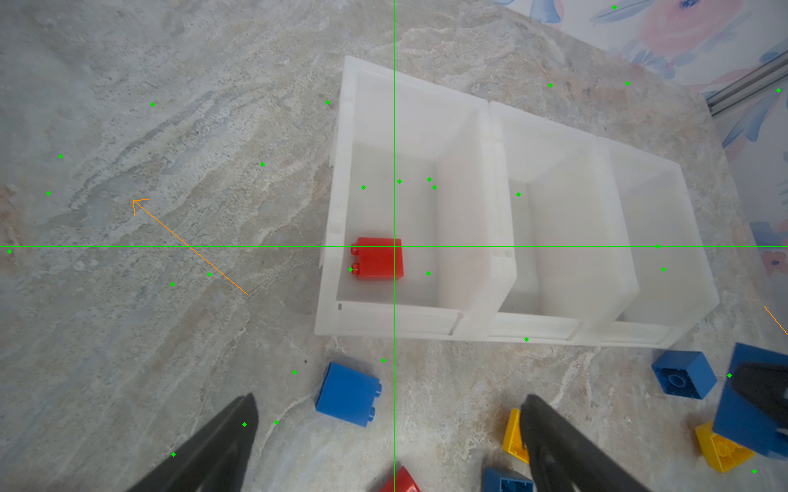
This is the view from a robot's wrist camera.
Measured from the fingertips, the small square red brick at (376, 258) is 13.9 cm away.
